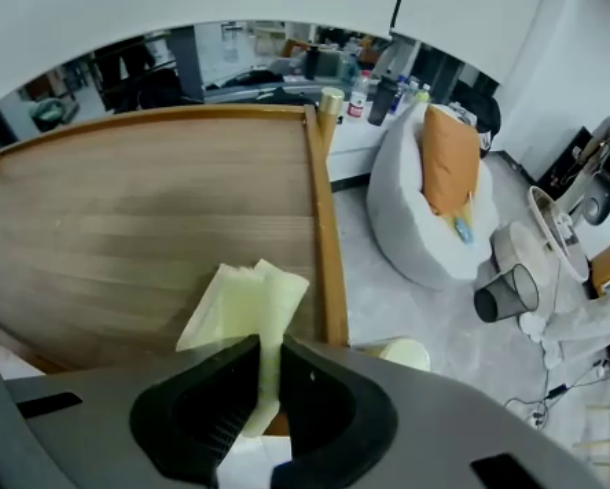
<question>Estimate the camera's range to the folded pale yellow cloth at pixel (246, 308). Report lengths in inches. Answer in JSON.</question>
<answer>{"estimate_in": 4.6}</answer>
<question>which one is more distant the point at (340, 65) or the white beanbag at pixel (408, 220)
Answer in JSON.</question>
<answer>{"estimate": "point at (340, 65)"}</answer>
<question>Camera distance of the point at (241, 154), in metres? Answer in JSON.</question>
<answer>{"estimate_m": 0.185}</answer>
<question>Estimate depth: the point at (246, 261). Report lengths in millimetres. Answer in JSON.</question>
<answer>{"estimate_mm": 135}</answer>
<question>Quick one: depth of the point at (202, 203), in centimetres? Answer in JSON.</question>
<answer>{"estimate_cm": 15.3}</answer>
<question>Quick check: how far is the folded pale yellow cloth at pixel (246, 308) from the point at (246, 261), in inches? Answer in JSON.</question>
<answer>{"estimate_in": 1.3}</answer>
